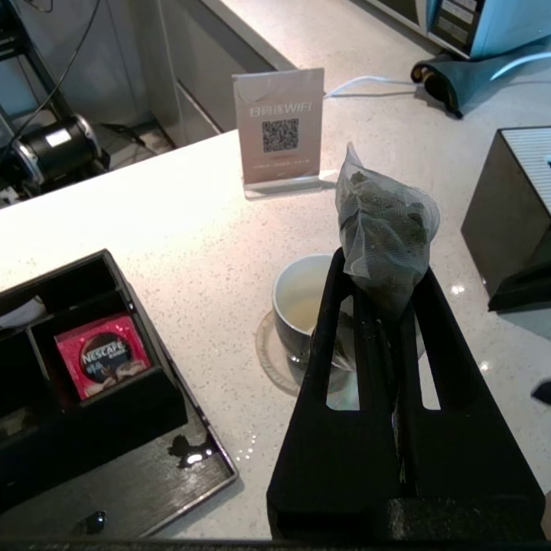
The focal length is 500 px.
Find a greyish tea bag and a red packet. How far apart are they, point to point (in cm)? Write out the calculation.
Greyish tea bag: at (278, 96), depth ≈ 56.6 cm
Red packet: at (101, 347), depth ≈ 43.6 cm
Offset across the image ≈ 30.0 cm
Depth offset = 56.6 - 43.6 = 13.0 cm
Distance = √(offset across the image² + depth offset²) = √(30.0² + 13.0²) = 32.7 cm
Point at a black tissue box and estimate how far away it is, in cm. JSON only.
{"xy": [26, 437], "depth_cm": 37.8}
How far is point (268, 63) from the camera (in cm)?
91.2
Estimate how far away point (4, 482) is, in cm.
40.7
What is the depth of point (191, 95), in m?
1.419
